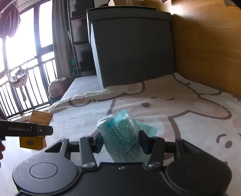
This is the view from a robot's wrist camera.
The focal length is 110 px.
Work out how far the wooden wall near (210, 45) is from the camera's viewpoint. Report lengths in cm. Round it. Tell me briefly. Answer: 26 cm, roughly.
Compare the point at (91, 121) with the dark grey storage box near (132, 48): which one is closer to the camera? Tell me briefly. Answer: The point at (91, 121), I think.
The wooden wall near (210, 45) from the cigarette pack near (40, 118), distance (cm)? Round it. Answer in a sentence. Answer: I get 54 cm.
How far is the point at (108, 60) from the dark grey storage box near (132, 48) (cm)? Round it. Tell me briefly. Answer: roughly 11 cm
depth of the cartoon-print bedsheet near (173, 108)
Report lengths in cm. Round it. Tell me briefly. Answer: Roughly 27 cm.
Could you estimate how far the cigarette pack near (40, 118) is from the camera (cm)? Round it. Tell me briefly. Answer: Around 18 cm.
